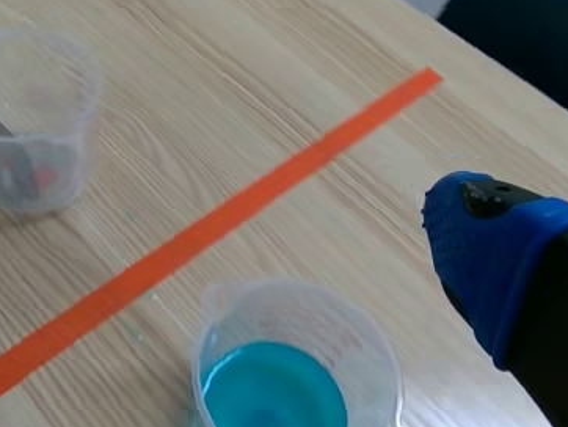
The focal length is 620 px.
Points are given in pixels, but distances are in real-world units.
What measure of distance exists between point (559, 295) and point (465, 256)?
2.0cm

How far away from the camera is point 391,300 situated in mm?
400

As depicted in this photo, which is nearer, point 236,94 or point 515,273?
point 515,273

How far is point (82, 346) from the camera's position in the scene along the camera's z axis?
0.345 meters

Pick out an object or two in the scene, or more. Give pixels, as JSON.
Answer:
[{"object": "blue beaker", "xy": [291, 401]}, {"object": "strip beaker", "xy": [24, 118]}]

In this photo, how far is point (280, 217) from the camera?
1.375ft

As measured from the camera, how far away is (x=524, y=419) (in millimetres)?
374

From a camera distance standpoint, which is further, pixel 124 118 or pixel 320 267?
pixel 124 118

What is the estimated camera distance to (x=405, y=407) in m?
0.363

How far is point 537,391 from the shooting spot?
0.307 ft

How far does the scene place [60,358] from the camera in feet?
1.111

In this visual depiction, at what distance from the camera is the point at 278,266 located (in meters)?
0.399

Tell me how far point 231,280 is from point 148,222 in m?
0.067

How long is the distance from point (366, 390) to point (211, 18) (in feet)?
1.143

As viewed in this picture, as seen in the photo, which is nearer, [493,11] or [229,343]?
[229,343]

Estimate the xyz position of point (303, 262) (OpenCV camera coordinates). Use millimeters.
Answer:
(12, 32, 403)

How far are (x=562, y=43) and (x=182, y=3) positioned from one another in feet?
1.157

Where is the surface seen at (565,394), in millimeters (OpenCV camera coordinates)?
(38, 24, 87)
